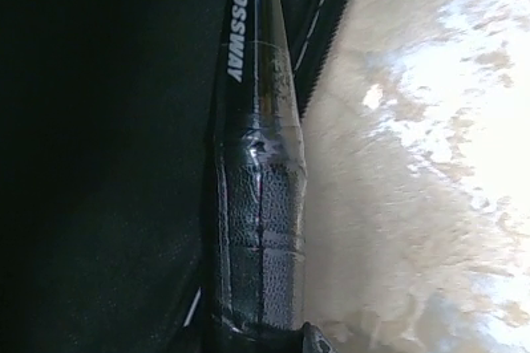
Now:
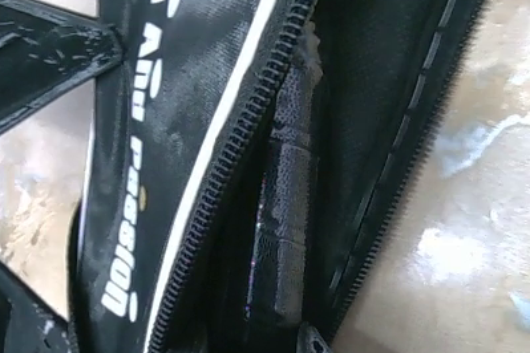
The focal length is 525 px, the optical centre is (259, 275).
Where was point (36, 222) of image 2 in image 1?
out of view
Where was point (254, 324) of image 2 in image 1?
moved
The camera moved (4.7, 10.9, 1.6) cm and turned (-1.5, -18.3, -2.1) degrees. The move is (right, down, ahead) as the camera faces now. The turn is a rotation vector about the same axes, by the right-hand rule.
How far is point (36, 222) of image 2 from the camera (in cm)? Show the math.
In image 1: out of view, so can't triangulate
Depth by eye: about 27.2 cm
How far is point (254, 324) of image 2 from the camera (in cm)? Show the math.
In image 1: it moved, so can't triangulate
Depth by eye: about 13.8 cm
